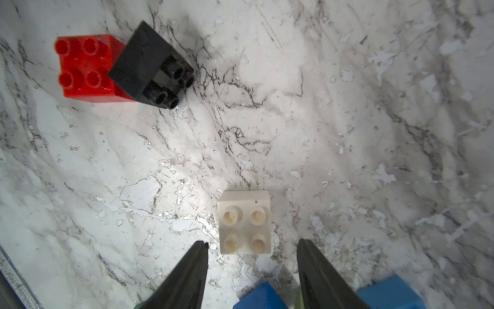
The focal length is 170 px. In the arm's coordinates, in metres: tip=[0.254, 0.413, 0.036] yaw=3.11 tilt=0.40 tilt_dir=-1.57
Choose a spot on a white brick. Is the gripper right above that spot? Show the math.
White brick: at (244, 222)
Going straight down, the gripper lands at: (249, 230)
Offset right in the picture ≈ -0.004 m
Offset up in the picture ≈ 0.006 m
Picture right, in the arm's axes = (cos(yaw), sin(yaw)) = (cos(3.11), sin(3.11)) = (-1.000, 0.032)
Picture up, in the arm's axes = (-sin(yaw), cos(yaw)) = (-0.032, -1.000)
Move = offset right × picture right + offset up × picture up = -0.004 × (-1.000, 0.032) + 0.006 × (-0.032, -1.000) = (0.004, -0.006) m
New position = tip + move = (0.254, 0.413) + (0.004, -0.006) = (0.258, 0.407) m
Length of the move = √(0.004² + (-0.006)²) = 0.007 m
Lined up (within 0.02 m)? 0.007 < 0.02, so yes
